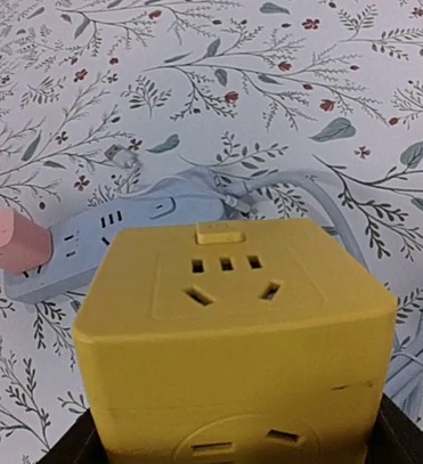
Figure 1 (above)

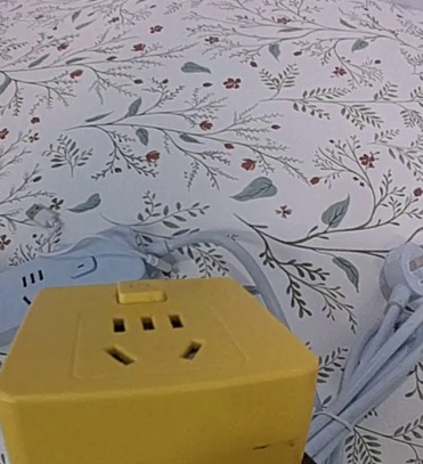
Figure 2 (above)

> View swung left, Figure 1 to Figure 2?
No
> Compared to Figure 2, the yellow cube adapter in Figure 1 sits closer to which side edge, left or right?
Right
